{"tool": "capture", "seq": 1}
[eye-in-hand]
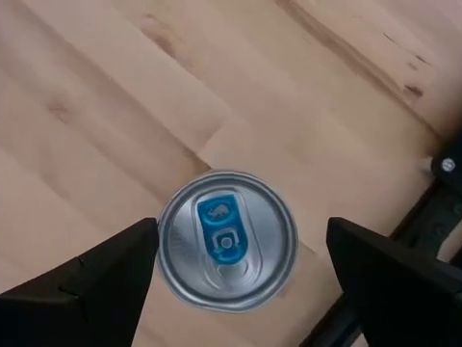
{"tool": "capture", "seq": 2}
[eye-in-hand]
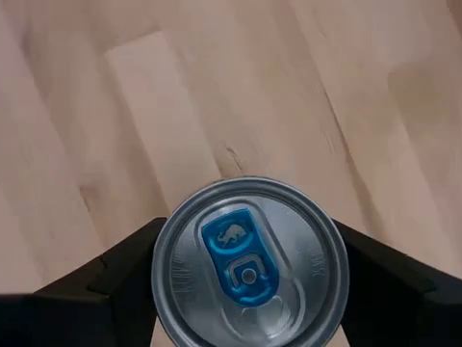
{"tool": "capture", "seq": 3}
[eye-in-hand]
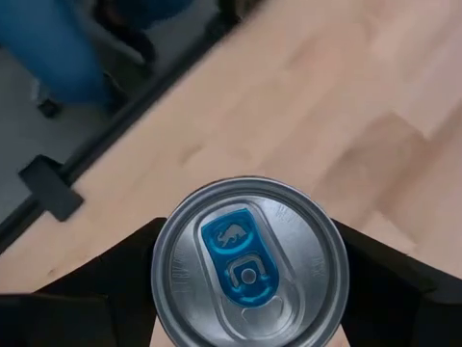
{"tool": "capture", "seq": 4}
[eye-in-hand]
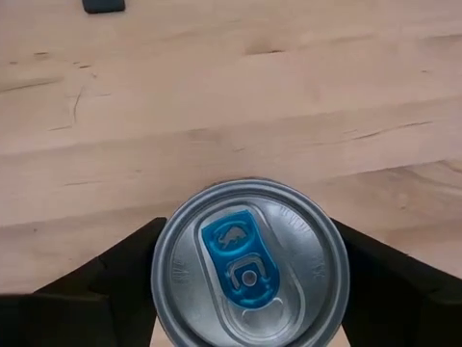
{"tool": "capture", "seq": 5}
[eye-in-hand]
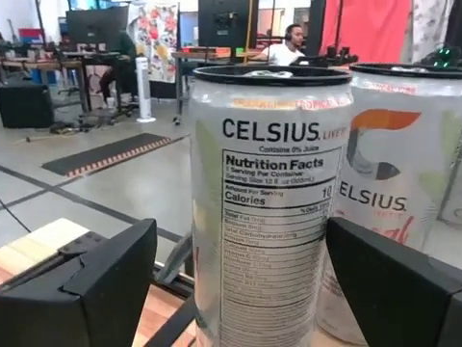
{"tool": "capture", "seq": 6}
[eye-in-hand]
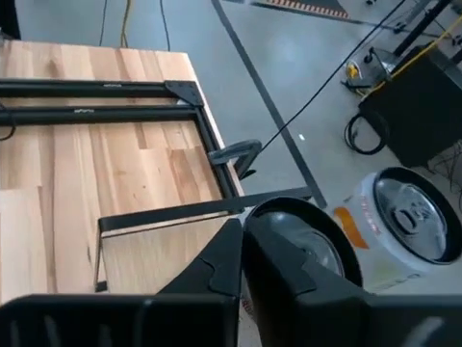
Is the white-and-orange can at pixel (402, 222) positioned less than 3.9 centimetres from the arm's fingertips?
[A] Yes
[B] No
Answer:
B
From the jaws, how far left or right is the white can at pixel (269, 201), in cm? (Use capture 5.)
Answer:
right 0.6 centimetres
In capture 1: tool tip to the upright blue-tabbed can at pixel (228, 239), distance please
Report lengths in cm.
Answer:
0.7 centimetres
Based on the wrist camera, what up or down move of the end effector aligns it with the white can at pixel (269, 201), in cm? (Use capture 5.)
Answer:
up 1.5 centimetres
